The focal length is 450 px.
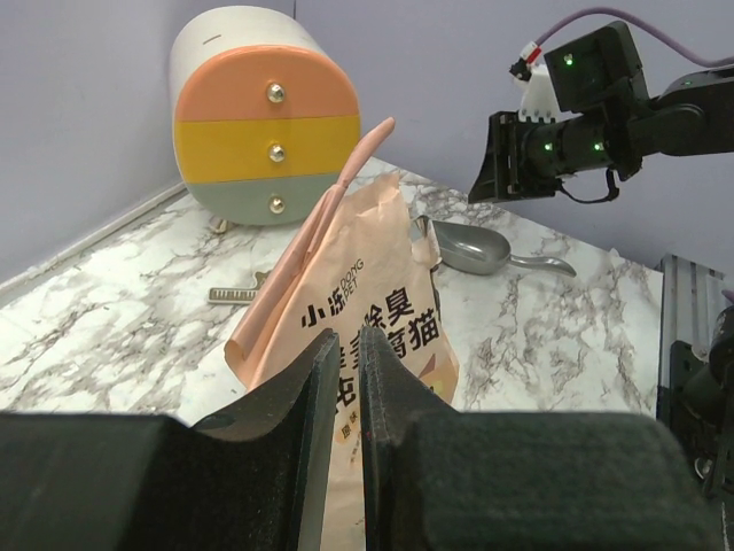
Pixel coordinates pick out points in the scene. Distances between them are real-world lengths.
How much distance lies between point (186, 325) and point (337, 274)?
330 mm

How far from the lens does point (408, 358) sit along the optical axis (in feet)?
1.077

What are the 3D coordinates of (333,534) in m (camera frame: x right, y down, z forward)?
(-0.026, 0.174, 0.309)

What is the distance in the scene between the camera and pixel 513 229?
2.457 ft

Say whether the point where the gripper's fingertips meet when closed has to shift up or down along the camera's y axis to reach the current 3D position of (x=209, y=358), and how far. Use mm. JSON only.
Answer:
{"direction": "down", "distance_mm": 66}

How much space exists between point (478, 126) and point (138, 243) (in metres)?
0.566

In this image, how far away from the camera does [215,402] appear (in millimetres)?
456

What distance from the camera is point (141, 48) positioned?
56.4 cm

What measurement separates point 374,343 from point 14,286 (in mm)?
583

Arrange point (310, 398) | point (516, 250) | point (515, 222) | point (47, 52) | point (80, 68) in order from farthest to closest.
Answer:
point (515, 222) > point (516, 250) > point (80, 68) > point (47, 52) > point (310, 398)

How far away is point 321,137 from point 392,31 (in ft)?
1.000

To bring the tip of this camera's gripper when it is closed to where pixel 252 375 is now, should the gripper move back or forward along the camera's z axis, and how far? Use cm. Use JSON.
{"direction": "forward", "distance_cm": 6.9}

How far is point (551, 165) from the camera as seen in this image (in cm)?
46.9

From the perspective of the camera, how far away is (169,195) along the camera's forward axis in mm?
684

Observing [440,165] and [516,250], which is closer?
[516,250]

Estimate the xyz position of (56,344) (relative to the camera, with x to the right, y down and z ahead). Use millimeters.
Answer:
(-337, 68, 477)

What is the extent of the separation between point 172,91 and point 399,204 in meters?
0.377

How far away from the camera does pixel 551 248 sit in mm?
724

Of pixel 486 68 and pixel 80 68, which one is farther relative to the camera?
pixel 486 68

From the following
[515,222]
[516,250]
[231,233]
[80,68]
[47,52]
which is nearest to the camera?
[47,52]

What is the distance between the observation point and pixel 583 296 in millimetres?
651

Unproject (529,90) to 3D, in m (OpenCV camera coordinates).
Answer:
(0.176, -0.213, 0.497)

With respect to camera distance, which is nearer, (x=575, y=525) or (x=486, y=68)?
(x=575, y=525)

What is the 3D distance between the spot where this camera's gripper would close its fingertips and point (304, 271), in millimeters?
93

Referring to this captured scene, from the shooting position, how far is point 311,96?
53.0cm

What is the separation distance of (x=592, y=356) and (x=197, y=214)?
0.580m

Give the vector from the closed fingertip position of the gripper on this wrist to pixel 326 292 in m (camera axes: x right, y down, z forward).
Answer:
(-0.017, -0.013, 0.097)
